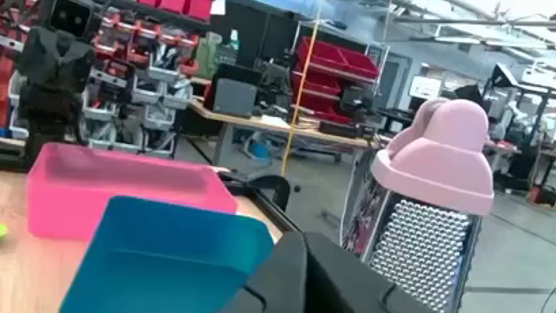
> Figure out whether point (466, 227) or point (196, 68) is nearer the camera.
Point (466, 227).
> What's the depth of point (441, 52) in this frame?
5.22 meters.
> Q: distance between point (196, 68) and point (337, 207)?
1.88 meters.
